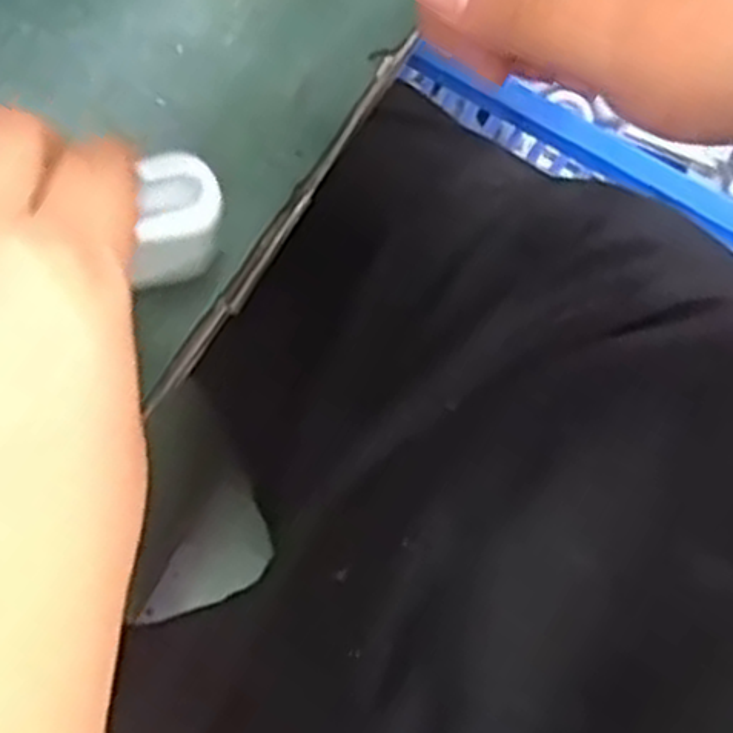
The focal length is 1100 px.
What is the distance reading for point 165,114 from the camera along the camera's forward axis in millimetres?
357

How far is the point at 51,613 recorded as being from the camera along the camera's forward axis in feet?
0.73

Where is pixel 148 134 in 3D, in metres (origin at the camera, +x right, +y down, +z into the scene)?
(-0.073, -0.077, 0.355)

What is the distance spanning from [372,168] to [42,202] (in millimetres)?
300

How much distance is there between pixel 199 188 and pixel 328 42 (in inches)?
3.51

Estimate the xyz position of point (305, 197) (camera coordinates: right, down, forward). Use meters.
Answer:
(-0.021, -0.057, 0.362)

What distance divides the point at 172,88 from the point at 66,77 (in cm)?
3.6

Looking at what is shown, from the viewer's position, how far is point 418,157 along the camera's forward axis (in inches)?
20.78

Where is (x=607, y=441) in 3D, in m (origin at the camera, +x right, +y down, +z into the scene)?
(0.074, 0.022, 0.350)

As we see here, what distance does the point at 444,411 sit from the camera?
462mm

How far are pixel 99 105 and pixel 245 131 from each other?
0.05m

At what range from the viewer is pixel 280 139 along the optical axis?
36.2 centimetres

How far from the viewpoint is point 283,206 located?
0.36m

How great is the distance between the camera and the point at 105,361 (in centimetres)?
23.5

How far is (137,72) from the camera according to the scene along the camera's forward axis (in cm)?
35.9

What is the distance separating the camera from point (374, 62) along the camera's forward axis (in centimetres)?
36.9
